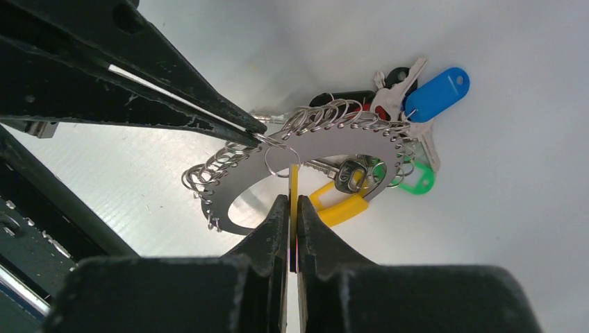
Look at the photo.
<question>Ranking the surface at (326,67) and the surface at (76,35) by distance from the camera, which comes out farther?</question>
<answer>The surface at (326,67)</answer>
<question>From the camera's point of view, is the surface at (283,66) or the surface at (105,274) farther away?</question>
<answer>The surface at (283,66)</answer>
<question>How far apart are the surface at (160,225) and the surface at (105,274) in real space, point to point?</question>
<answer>Around 214mm</answer>
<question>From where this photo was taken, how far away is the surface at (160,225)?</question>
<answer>Around 227mm</answer>
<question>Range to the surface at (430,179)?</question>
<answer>Around 218mm</answer>
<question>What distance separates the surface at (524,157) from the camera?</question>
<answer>Around 215mm</answer>
